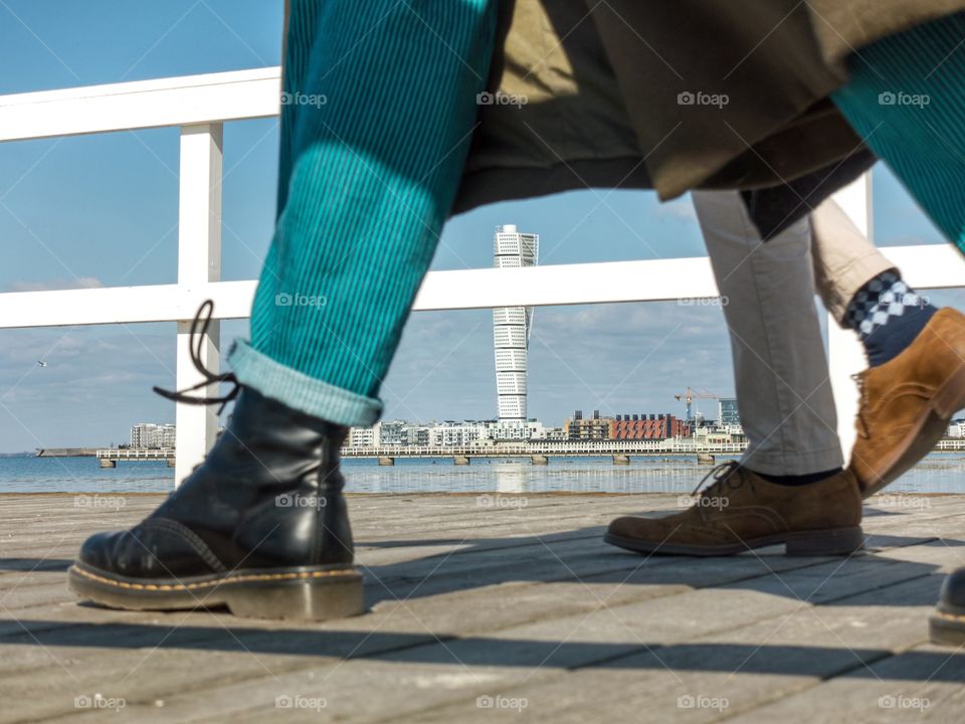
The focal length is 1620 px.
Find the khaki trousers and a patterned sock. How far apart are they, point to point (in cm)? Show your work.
Khaki trousers: at (784, 324), depth ≈ 193.1 cm
Patterned sock: at (888, 316), depth ≈ 196.3 cm
Difference across the image ≈ 13.2 cm
Depth difference = 196.3 − 193.1 = 3.2 cm
Total distance = √(difference across the image² + depth difference²) = √(13.2² + 3.2²) = 13.6 cm
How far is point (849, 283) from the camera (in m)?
2.02
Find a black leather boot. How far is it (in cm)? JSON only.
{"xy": [241, 528], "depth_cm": 146.9}
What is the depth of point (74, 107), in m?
2.88
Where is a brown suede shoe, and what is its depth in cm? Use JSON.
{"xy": [753, 519], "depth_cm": 188.0}
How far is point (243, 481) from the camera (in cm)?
147.6
